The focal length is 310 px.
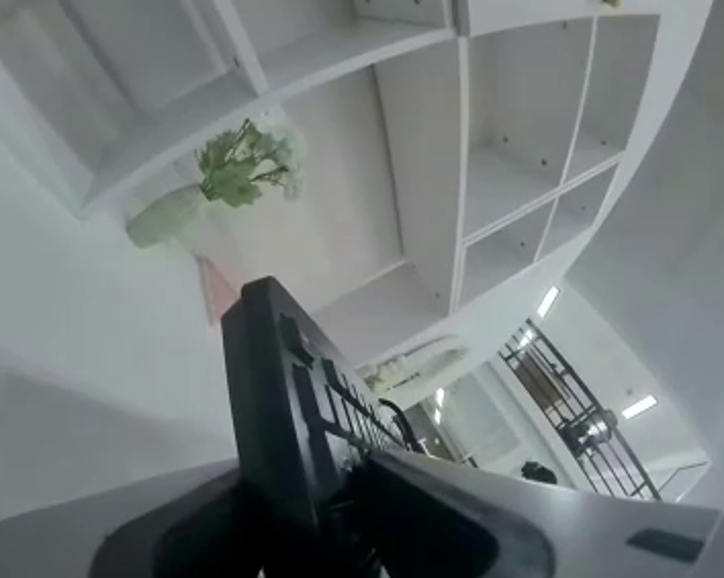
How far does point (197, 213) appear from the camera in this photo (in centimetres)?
38.8

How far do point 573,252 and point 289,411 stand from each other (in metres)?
2.127

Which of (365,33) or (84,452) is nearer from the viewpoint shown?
(84,452)

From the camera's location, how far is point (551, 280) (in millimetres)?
1857

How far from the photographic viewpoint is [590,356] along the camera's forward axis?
13.940ft

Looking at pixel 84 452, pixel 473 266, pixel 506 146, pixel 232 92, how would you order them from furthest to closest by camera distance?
pixel 473 266 > pixel 506 146 > pixel 232 92 > pixel 84 452

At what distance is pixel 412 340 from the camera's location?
860mm

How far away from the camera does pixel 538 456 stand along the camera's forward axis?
3637 millimetres

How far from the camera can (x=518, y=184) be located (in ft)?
2.265

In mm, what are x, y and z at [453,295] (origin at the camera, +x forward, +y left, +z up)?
(784, -234, -15)

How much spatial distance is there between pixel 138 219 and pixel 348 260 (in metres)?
0.577

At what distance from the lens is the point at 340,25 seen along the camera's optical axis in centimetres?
42.1

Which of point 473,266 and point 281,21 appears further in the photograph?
point 473,266

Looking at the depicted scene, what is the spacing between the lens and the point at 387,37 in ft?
1.061

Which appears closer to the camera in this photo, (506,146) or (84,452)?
(84,452)

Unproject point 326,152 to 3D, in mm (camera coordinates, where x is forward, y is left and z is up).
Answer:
(608, 70, 285)

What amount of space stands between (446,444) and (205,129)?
17.423 ft

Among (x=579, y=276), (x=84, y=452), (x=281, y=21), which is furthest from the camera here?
(x=579, y=276)

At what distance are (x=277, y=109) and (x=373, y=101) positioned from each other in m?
0.300

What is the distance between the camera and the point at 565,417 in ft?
12.795

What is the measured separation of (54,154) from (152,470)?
0.357 meters

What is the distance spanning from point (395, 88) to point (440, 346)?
4.350 feet

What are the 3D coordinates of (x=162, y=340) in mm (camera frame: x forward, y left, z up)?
(332, 247, -63)
